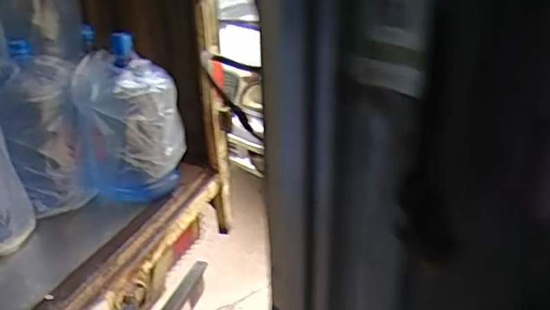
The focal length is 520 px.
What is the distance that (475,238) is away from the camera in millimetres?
535

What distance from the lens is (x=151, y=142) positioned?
1.54 m

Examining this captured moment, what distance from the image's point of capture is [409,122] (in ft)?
2.08

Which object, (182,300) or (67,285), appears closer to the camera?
(67,285)

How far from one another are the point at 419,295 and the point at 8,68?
133.5cm

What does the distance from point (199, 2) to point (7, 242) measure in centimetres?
88.4

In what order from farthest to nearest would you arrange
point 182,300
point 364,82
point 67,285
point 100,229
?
point 182,300, point 100,229, point 67,285, point 364,82

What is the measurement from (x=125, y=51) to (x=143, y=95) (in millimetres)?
159

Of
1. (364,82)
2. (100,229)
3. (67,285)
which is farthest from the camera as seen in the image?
(100,229)

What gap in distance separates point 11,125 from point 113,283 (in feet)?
1.80

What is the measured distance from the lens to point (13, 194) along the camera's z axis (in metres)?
1.38

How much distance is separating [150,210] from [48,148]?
345mm

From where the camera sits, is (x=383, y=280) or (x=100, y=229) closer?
(x=383, y=280)

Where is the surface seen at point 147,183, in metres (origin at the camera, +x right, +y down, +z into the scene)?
(-0.401, 0.088, 1.641)

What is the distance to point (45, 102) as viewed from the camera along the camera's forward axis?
4.834ft

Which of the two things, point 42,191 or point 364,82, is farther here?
point 42,191

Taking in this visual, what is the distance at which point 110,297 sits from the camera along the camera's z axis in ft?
4.13

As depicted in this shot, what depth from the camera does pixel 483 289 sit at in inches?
24.18

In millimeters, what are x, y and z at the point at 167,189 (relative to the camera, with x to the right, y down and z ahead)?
(-341, 109, 1658)

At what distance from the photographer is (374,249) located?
1.996 feet

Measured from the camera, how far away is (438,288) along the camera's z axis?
2.039 ft

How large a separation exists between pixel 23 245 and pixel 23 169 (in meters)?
0.22

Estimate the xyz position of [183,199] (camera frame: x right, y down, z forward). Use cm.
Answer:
(-28.4, 13.8, 161.8)
